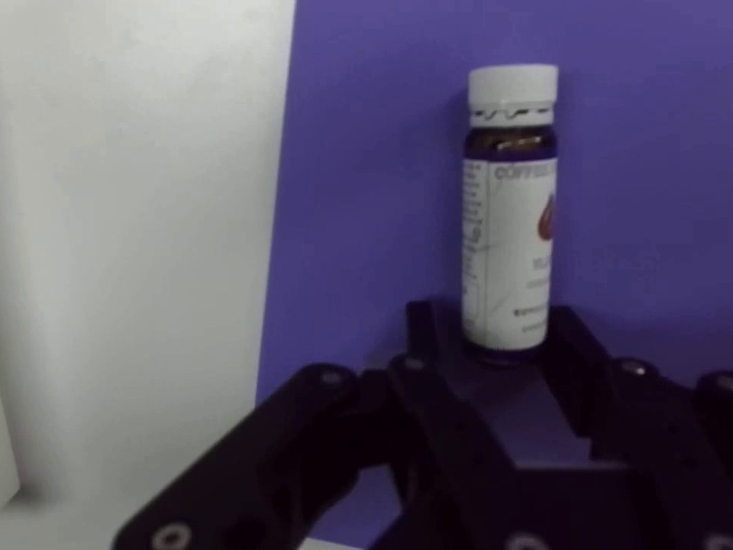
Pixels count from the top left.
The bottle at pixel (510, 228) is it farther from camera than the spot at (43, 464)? No.
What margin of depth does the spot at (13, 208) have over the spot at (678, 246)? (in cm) 2.9
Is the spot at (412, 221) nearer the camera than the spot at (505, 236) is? No.
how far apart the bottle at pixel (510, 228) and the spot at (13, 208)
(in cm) 16.1
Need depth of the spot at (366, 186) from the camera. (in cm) 17.0
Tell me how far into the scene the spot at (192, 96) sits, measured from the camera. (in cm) 17.1
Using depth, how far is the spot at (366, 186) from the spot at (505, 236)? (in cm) 4.7
